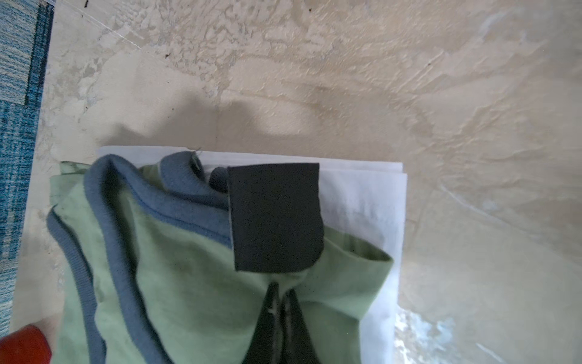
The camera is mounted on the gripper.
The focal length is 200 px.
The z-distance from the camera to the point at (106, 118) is 7.7 inches.
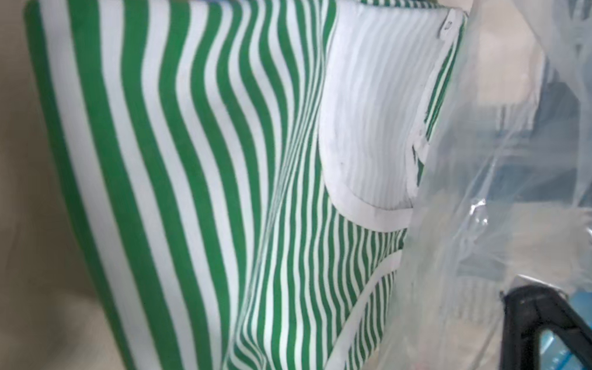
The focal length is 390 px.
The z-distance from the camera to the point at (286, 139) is 5.0 inches.
